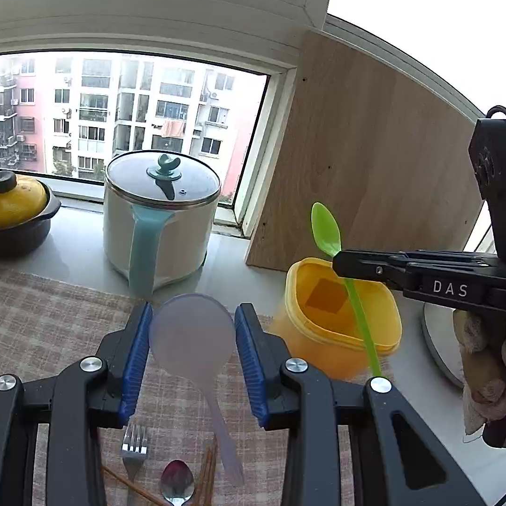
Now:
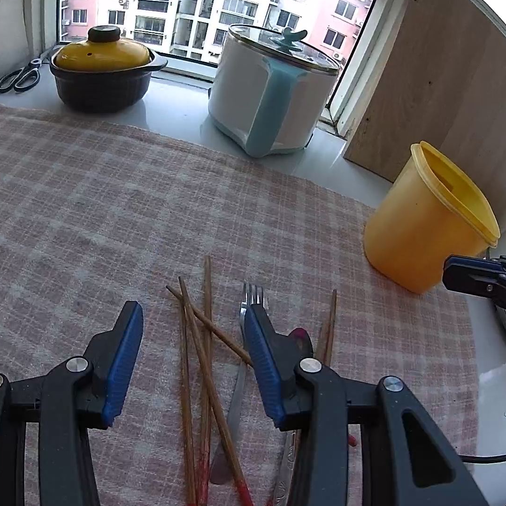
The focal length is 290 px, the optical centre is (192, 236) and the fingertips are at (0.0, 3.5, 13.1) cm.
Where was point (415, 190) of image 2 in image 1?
[287, 325]
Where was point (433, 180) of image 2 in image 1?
[300, 317]
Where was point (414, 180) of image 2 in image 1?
[283, 314]
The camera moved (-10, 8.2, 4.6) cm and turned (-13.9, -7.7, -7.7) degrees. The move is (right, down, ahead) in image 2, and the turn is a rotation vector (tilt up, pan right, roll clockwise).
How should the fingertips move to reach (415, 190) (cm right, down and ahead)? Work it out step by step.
Match in image 1: (287, 325)
Lens distortion: too large to triangulate
Depth by eye ≈ 22.4 cm
Right of the camera ≈ 22.4 cm
Down from the camera ≈ -4.6 cm
Offset = (right, down, depth) - fingertips = (22.4, -4.6, 22.4) - (0.0, 3.5, 13.1) = (22.4, -8.1, 9.3) cm
If I closed now, would that point be between the fingertips? no
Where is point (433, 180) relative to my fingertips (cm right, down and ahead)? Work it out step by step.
Match in image 1: (300, 317)
Lens distortion: too large to triangulate
Depth by eye ≈ 19.8 cm
Right of the camera ≈ 22.7 cm
Down from the camera ≈ -5.3 cm
Offset = (right, down, depth) - fingertips = (22.7, -5.3, 19.8) - (0.0, 3.5, 13.1) = (22.7, -8.8, 6.7) cm
If I closed now, would that point be between the fingertips? no
